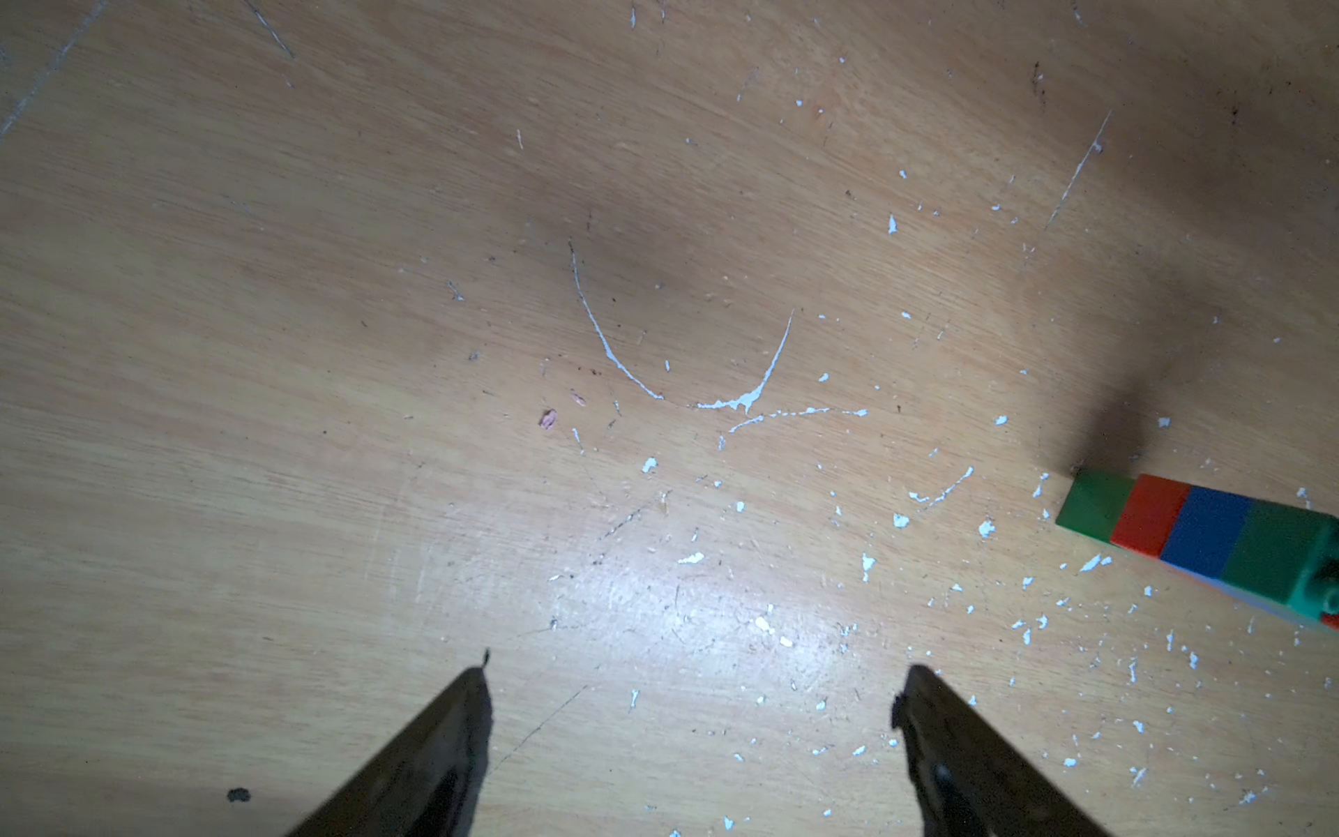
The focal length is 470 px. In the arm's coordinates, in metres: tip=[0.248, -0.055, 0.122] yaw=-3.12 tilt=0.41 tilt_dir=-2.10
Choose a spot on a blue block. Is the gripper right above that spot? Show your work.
Blue block: at (1211, 521)
Where the gripper would land: (622, 510)
Gap right in the picture ≈ 0.220 m
Gap up in the picture ≈ 0.002 m
Picture right, in the arm's axes = (cos(yaw), sin(yaw)) = (cos(-3.12), sin(-3.12)) = (-1.000, -0.022)
Picture up, in the arm's axes = (-sin(yaw), cos(yaw)) = (0.022, -1.000)
Move = gap right * picture right + gap up * picture up = 0.220 * (-1.000, -0.022) + 0.002 * (0.022, -1.000) = (-0.220, -0.007) m
New position = tip + move = (0.248, -0.055) + (-0.220, -0.007) = (0.028, -0.062) m
Length of the move = sqrt((-0.220)^2 + (-0.007)^2) = 0.220 m
Lined up (within 0.02 m)? 0.220 >= 0.02, so no
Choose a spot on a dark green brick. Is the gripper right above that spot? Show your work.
Dark green brick: at (1099, 492)
Where the gripper would land: (622, 510)
Gap right in the picture ≈ 0.238 m
Gap up in the picture ≈ -0.002 m
Picture right, in the arm's axes = (cos(yaw), sin(yaw)) = (cos(-3.12), sin(-3.12)) = (-1.000, -0.022)
Picture up, in the arm's axes = (-sin(yaw), cos(yaw)) = (0.022, -1.000)
Move = gap right * picture right + gap up * picture up = 0.238 * (-1.000, -0.022) + (-0.002) * (0.022, -1.000) = (-0.238, -0.003) m
New position = tip + move = (0.248, -0.055) + (-0.238, -0.003) = (0.010, -0.058) m
Length of the move = sqrt((-0.238)^2 + (-0.003)^2) = 0.238 m
Lined up (within 0.02 m)? 0.238 >= 0.02, so no
